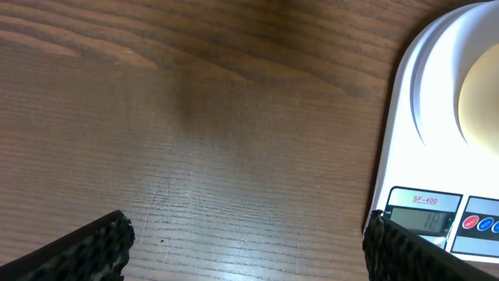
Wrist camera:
1. Suppose you drive the end effector forward by 20 cm. Would you still come up short of the white scale at (437, 190)?
no
2. left or right of the jaws: the white scale at (437, 190)
right
